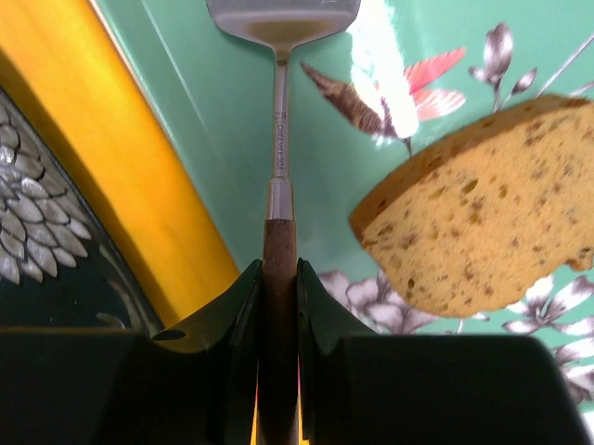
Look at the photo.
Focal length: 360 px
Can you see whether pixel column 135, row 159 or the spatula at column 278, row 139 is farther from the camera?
pixel column 135, row 159

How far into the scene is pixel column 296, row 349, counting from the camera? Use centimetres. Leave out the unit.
11.2

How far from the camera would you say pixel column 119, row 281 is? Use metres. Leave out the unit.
0.187

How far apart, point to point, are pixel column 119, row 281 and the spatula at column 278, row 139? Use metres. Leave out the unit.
0.117

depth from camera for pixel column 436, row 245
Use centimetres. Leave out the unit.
16.3

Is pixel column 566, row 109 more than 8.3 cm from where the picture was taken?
Yes.

